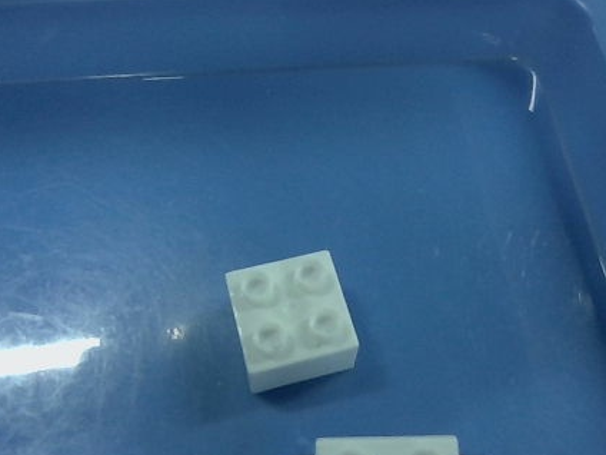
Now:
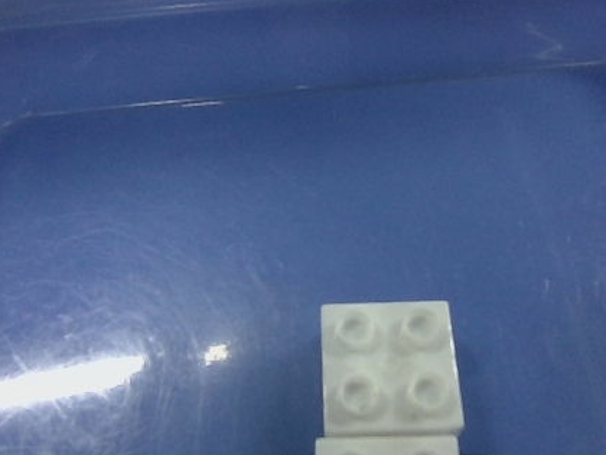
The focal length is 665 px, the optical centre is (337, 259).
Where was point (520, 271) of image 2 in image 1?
[418, 230]
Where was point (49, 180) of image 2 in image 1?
[14, 140]
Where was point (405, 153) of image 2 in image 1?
[327, 129]
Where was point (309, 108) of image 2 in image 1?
[247, 86]
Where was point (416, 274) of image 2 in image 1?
[330, 229]
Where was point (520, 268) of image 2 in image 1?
[418, 227]
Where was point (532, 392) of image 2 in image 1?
[419, 328]
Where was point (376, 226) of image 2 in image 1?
[299, 189]
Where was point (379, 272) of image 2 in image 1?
[299, 227]
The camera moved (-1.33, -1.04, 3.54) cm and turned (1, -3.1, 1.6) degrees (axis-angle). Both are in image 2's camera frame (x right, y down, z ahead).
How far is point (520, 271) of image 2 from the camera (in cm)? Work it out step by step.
Same point in image 1: (418, 230)
Lens distortion: small
Without the rotation = (418, 230) rotated by (-1, 3.1, -1.6) degrees = (454, 239)
Disparity in x = 454 - 520 = -66 px
Pixels from centre = 454 - 337 = 117 px
Depth = (focal length · move right - pixels from centre · move ahead) / disparity = (665 · (-1.33) - 117 · 3.54) / (-66) = (-884.45 - 414.18) / (-66) = -1298.63 / (-66) = 19.7 cm
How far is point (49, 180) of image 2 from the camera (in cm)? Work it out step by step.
Same point in image 1: (14, 140)
Lens distortion: small
Without the rotation = (14, 140) rotated by (-1, 3.1, -1.6) degrees = (55, 163)
Disparity in y = 163 - 180 = -17 px
Pixels from centre = 163 - 259 = -96 px
Depth = (focal length · move down - pixels from centre · move ahead) / disparity = (665 · (-1.04) - (-96) · 3.54) / (-17) = (-691.6 - (-339.84)) / (-17) = -351.76 / (-17) = 20.7 cm
